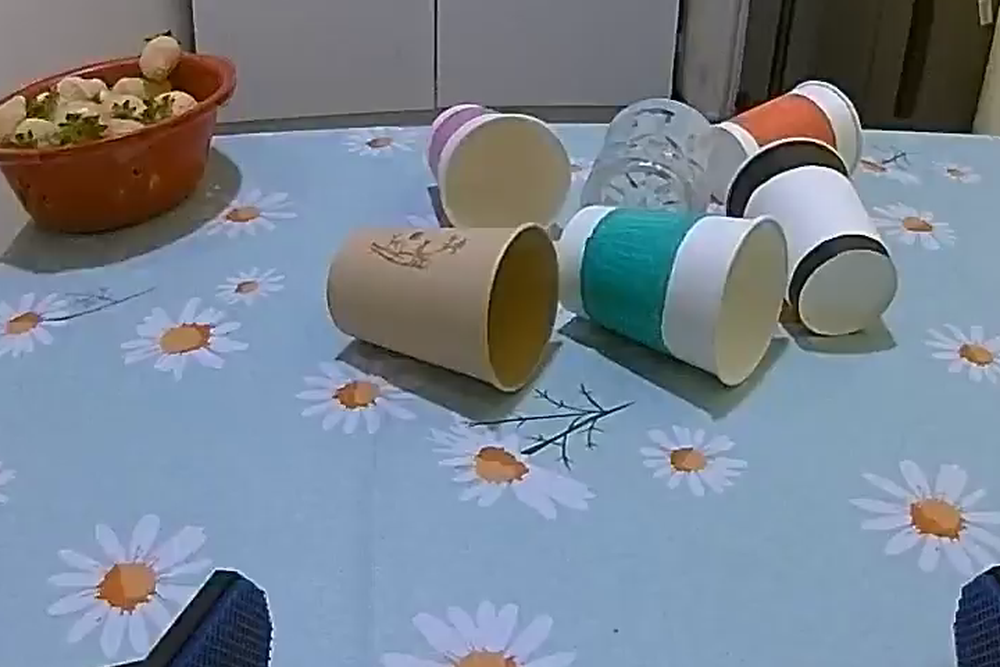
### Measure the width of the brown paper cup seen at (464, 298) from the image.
Probably around 56 millimetres.

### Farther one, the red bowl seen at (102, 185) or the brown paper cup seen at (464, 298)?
My answer is the red bowl.

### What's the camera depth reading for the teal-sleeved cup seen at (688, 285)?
354 millimetres.

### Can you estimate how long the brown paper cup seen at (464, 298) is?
Best guess, 102 millimetres.

